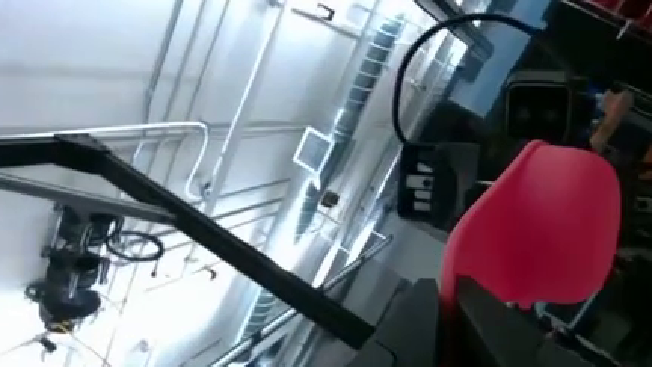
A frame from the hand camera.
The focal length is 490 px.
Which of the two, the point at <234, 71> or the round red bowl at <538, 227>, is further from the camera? The point at <234, 71> is the more distant one.
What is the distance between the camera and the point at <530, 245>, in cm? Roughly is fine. It's roughly 14 cm from the lens.
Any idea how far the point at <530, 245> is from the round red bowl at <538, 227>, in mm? I get 6 mm.
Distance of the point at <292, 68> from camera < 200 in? yes
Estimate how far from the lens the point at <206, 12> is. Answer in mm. Around 2811 mm.
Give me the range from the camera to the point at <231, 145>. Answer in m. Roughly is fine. Estimated at 3.50 m.
